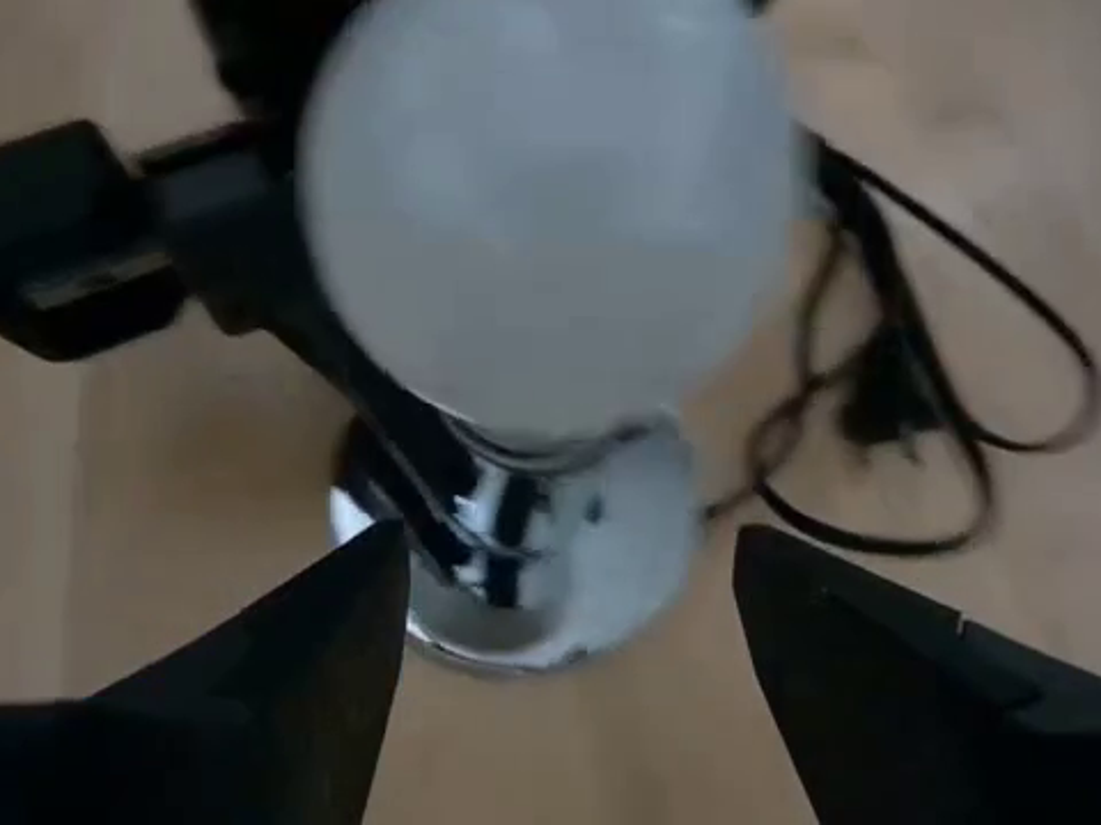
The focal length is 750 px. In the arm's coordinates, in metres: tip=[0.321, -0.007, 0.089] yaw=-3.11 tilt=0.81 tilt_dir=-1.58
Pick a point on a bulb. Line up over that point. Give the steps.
Bulb: pixel (549, 182)
Where the gripper would land: (527, 642)
Offset right in the picture ≈ -0.007 m, ignoring height (the point only appears right of the landing spot because of the viewpoint)
Offset up in the picture ≈ 0.025 m
Picture right, in the arm's axes = (cos(yaw), sin(yaw)) = (cos(-3.11), sin(-3.11)) = (-1.000, -0.032)
Picture up, in the arm's axes = (-sin(yaw), cos(yaw)) = (0.032, -1.000)
Move = offset right * picture right + offset up * picture up = -0.007 * (-1.000, -0.032) + 0.025 * (0.032, -1.000) = (0.008, -0.025) m
Target = tip + move = (0.321, -0.007) + (0.008, -0.025) = (0.329, -0.032) m
Length of the move = sqrt(0.008^2 + (-0.025)^2) = 0.026 m
Lined up before the move (within 0.02 m)? 0.026 >= 0.02, so no
